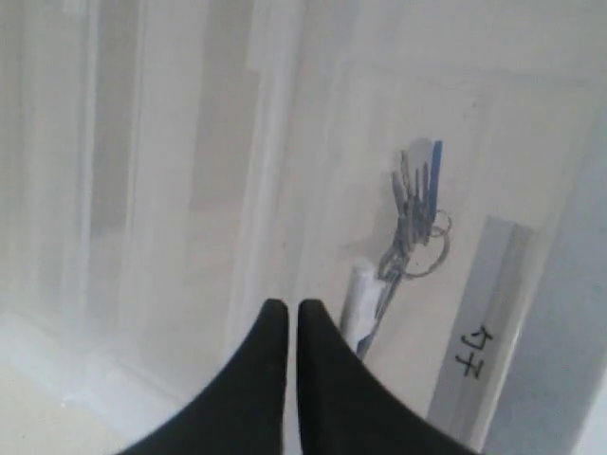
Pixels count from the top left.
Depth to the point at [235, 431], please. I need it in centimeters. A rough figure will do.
6
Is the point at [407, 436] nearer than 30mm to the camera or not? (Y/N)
N
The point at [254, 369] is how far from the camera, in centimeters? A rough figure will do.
8
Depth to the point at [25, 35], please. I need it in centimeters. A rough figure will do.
22
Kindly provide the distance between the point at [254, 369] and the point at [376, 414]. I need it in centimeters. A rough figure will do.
2
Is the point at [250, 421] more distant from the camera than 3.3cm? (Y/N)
Y
